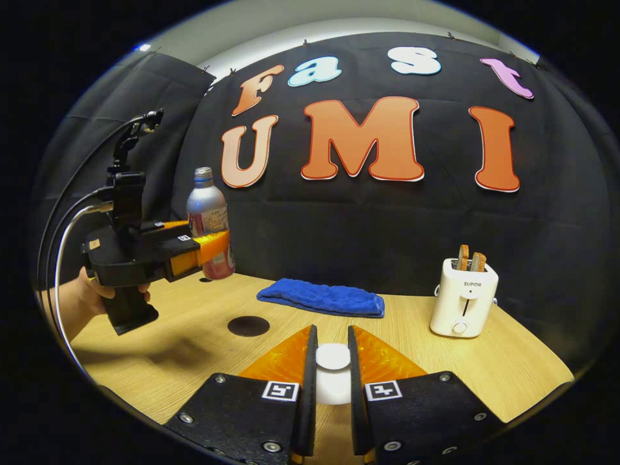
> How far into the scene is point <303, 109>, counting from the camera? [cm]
60.9
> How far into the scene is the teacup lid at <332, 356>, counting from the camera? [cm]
10.5
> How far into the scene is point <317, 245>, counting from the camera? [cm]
65.5
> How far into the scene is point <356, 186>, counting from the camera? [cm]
56.7
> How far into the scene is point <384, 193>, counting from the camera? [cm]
53.4
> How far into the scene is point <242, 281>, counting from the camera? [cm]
72.5
